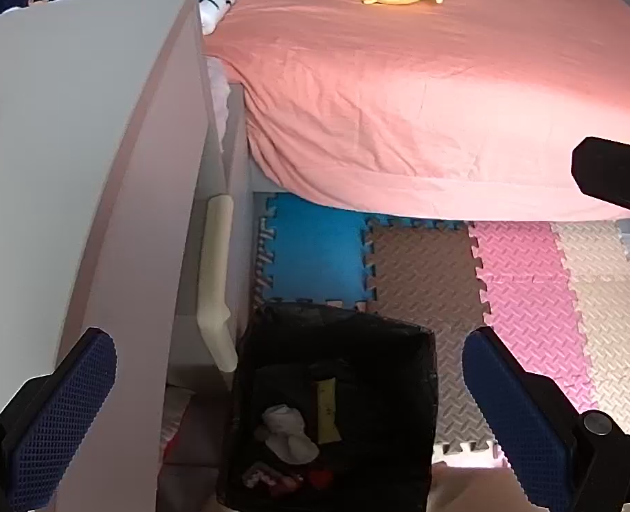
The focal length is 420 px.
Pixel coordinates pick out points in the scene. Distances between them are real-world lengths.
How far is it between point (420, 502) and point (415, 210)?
27.26 inches

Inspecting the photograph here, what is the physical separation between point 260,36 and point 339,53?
0.534 feet

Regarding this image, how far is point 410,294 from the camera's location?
1.007 meters

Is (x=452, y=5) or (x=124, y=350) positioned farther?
(x=452, y=5)

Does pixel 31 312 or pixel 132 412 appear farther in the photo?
pixel 132 412

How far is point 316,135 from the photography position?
84.5 centimetres

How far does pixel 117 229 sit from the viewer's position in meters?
0.214

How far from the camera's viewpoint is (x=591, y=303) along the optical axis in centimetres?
101.0

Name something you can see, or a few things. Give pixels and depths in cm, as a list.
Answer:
- salmon-pink sheet (462, 61): 76.4 cm
- pale grey desk (15, 171): 19.8 cm
- foam puzzle-mat floor (551, 308): 99.7 cm
- black bag-lined trash bin (331, 418): 81.7 cm

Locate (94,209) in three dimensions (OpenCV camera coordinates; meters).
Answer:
(-0.108, -0.021, 0.188)

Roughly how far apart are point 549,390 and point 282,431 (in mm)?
781

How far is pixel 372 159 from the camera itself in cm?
89.9

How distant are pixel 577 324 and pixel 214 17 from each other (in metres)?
1.146

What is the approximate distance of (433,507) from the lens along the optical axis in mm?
558

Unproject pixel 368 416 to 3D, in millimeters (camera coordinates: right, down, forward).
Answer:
(111, 327, 821)

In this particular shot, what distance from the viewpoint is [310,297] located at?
1006mm

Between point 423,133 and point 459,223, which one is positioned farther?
point 459,223

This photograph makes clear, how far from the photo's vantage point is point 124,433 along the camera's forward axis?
0.221m
